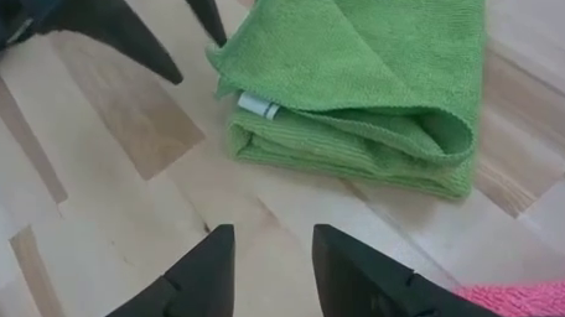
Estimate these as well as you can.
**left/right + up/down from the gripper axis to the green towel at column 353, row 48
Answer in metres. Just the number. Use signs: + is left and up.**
-0.055, 0.040

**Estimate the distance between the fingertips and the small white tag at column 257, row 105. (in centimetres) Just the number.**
11.0

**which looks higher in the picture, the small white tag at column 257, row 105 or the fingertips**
the small white tag at column 257, row 105

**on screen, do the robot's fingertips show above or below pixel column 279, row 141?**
below

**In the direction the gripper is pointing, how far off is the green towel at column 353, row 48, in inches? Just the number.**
5.3

